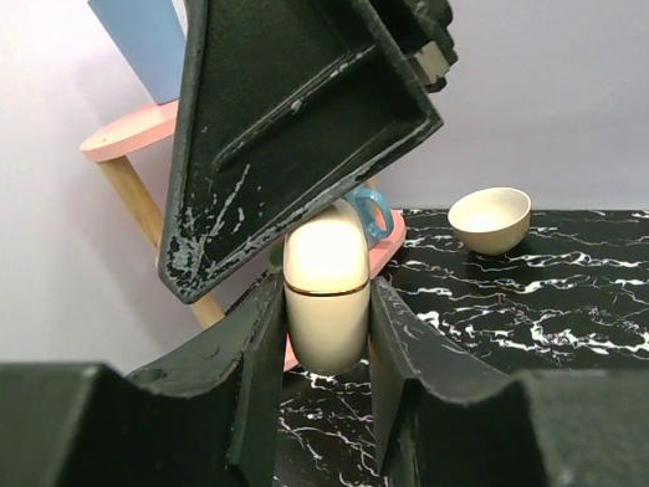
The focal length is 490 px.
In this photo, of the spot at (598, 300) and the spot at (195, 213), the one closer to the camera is the spot at (195, 213).
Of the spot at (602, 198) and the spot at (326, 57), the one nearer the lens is the spot at (326, 57).
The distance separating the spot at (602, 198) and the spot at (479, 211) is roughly 19.1 cm.
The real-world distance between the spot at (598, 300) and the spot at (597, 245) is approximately 10.9 cm.
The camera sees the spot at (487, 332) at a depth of 58.6 cm.
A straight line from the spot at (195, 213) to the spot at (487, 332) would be 53.1 cm long.
